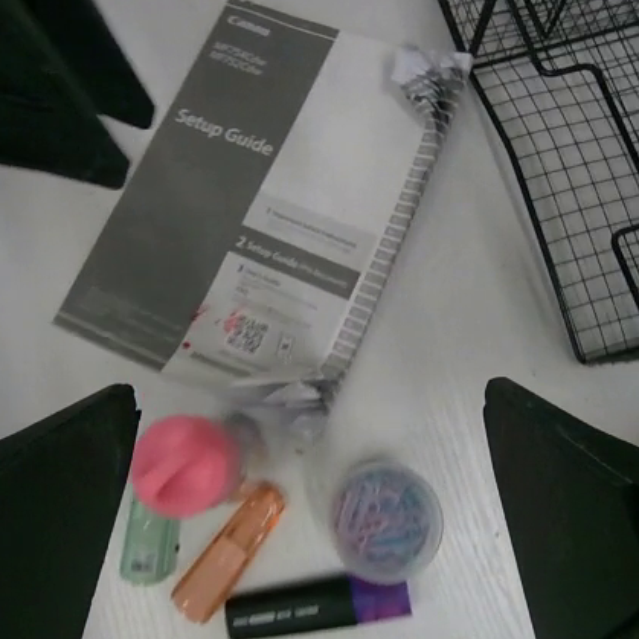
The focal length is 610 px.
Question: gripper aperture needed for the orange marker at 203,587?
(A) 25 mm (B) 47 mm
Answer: (A) 25 mm

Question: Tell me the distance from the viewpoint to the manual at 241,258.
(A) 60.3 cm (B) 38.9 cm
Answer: (B) 38.9 cm

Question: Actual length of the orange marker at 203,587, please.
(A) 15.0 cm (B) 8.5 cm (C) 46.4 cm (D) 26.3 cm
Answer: (B) 8.5 cm

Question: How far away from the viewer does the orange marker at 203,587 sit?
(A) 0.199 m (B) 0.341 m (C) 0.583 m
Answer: (B) 0.341 m

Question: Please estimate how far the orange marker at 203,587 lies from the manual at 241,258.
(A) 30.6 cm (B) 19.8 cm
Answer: (B) 19.8 cm

